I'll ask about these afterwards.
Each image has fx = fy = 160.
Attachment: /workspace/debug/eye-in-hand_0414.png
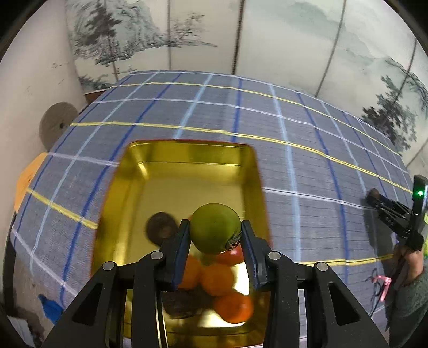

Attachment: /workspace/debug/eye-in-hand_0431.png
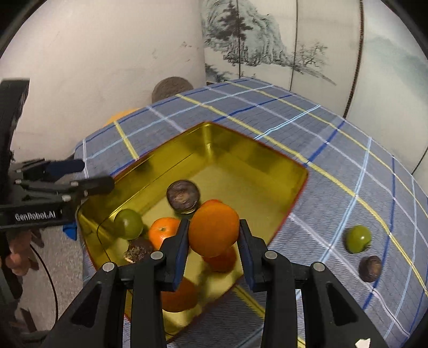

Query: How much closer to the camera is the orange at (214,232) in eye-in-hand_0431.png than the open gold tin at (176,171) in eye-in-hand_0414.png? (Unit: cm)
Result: 14.1 cm.
